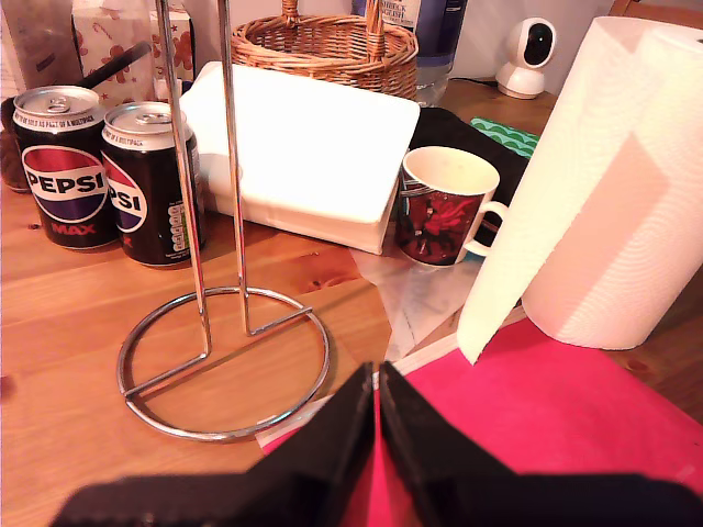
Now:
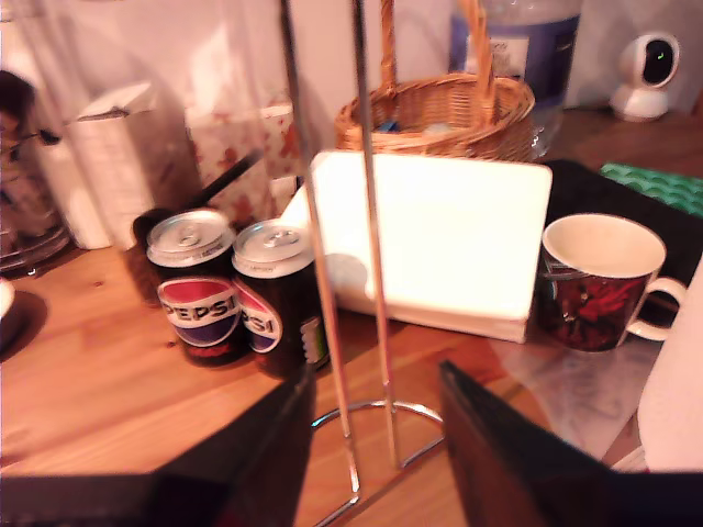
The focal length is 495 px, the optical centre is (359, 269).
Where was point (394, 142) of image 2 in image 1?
[284, 60]
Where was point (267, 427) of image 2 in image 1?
on the gripper
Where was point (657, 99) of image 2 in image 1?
[535, 79]
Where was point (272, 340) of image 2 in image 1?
[139, 219]
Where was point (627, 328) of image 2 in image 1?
[464, 246]
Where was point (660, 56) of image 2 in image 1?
[541, 39]
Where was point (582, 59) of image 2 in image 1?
[476, 32]
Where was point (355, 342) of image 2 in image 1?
[226, 241]
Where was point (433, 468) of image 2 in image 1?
[282, 339]
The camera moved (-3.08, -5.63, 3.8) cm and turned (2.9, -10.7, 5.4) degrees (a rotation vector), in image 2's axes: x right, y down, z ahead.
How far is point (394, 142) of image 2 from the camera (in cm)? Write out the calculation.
Same point in image 1: (284, 60)
Lens distortion: small
Corrected for the turn = (284, 60) rotated by (-2.9, 10.7, -5.4) degrees = (360, 95)
Shift in y = 95 - 142 = -47 px
Pixels from centre = 95 - 269 = -174 px
Depth = (focal length * move down - pixels from centre * move ahead) / shift = (495 * (-5.63) - (-174) * 3.8) / (-47) = (-2786.85 - (-661.2)) / (-47) = -2125.65 / (-47) = 45.2 cm
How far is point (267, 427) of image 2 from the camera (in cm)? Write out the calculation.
Same point in image 1: it moves with the camera, so can't triangulate
Estimated depth: about 9.6 cm
